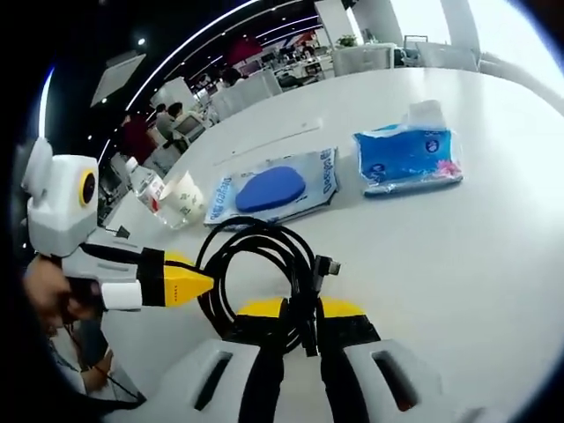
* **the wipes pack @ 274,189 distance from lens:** 26.4 centimeters
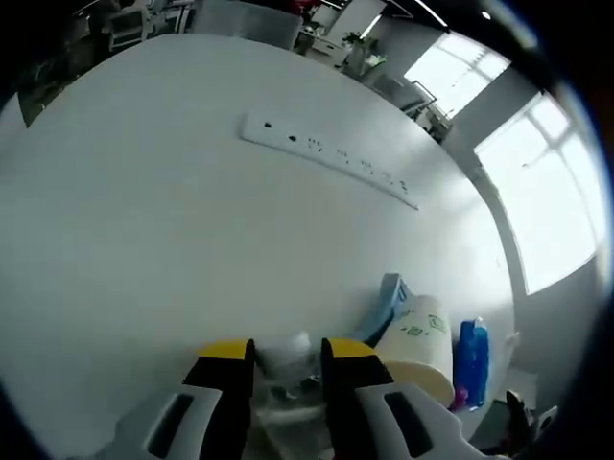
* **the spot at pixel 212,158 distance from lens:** 16.7 centimeters
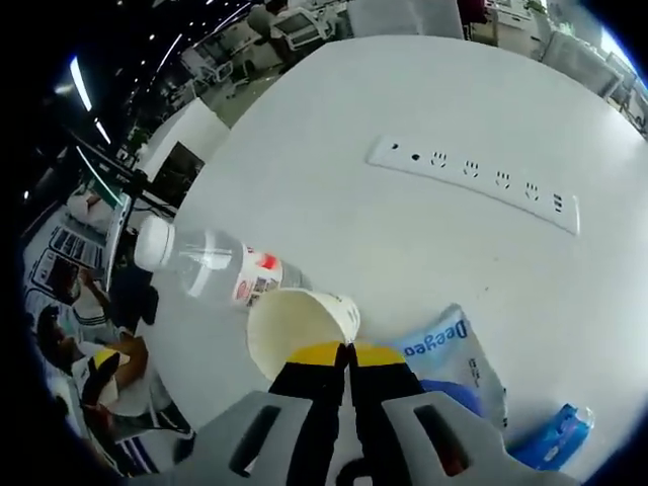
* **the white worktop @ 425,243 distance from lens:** 21.4 centimeters
